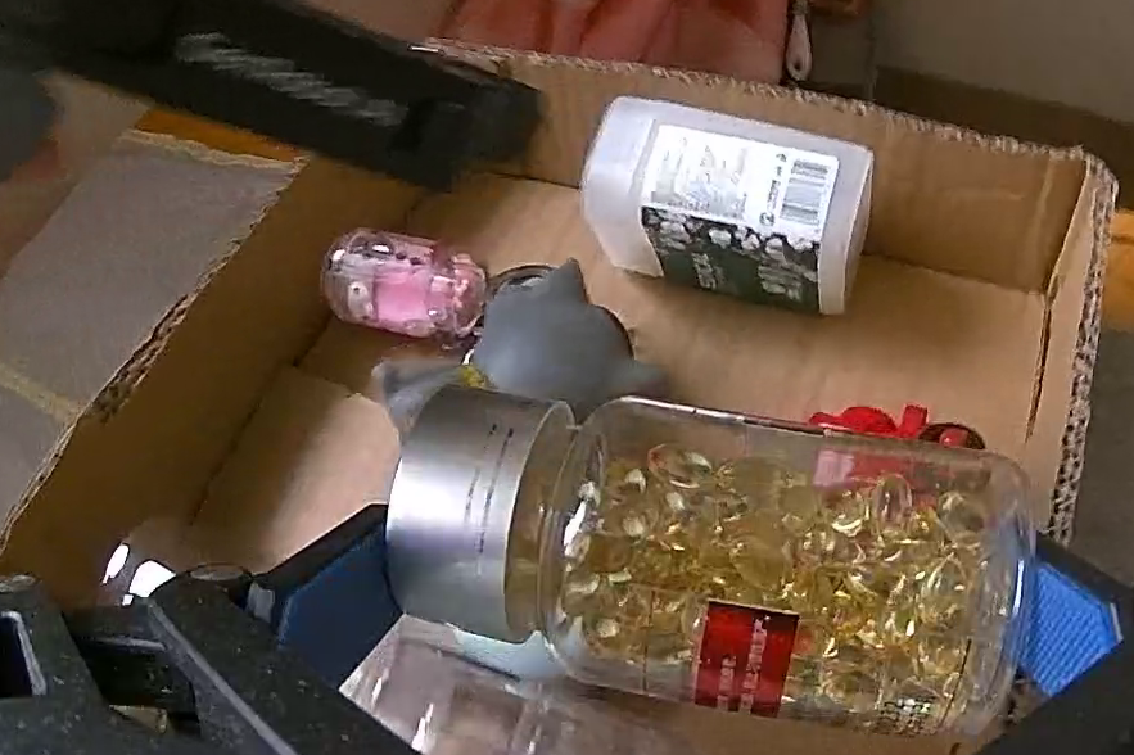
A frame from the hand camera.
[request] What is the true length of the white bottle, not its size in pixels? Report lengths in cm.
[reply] Looks like 8.7 cm.
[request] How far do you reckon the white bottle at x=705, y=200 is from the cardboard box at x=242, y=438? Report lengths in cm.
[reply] Just about 17.3 cm.
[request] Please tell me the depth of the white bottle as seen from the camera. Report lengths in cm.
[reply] Somewhere near 28.1 cm.
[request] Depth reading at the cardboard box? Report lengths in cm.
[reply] The depth is 29.3 cm.
